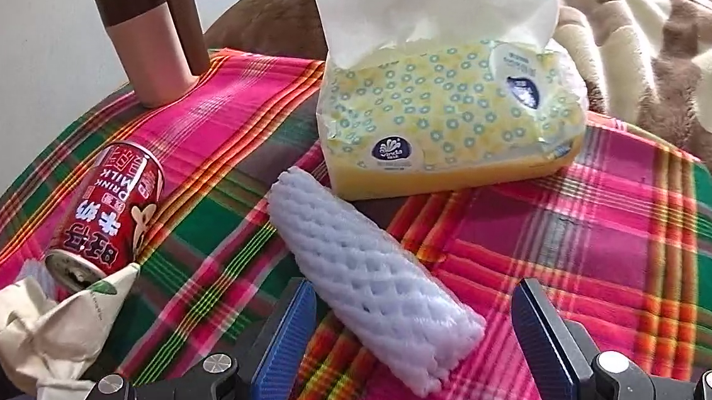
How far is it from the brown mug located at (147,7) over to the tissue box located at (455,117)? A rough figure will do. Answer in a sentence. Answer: It comes to 11 inches.
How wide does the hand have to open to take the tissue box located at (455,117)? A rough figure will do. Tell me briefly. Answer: Just about 3 inches.
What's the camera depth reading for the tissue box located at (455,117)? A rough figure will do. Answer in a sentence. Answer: I'd estimate 7 inches.
